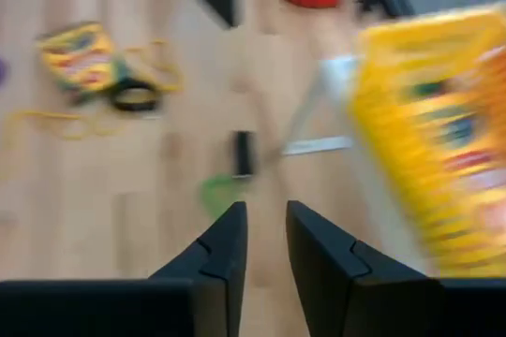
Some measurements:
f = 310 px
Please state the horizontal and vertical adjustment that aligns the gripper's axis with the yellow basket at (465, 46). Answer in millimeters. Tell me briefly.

Move 130 mm to the right and 60 mm up.

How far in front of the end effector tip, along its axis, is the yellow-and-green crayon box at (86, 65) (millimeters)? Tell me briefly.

About 265 mm along the axis.

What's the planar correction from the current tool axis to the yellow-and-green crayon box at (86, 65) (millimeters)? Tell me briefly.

Go 189 mm to the left and 44 mm up.

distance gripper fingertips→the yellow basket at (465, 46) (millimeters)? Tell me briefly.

Distance is 182 mm.

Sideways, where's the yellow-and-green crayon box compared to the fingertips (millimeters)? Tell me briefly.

My estimate is 189 mm to the left.

